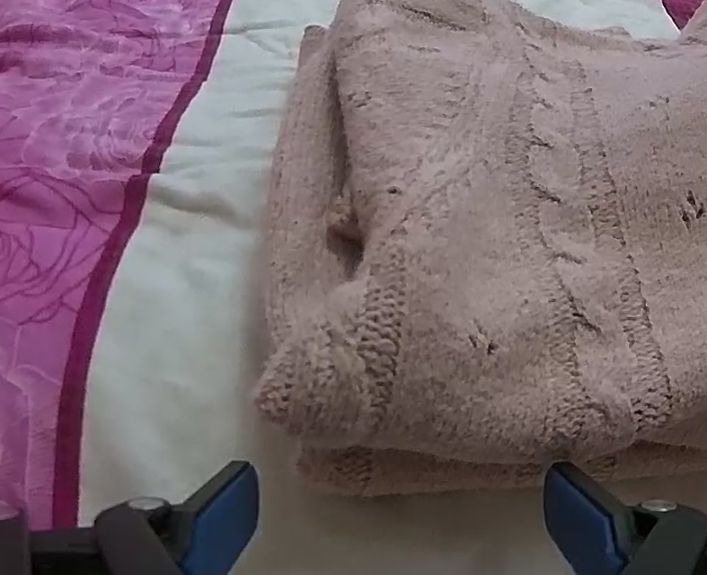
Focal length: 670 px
The distance from the camera to the point at [139, 210] exceeds that to the point at [597, 218] by 4.8 cm.
The point at [276, 465] lies at roughly 18.0 cm from the camera.
Looking through the camera, the point at [257, 61] is about 30.9 cm away.
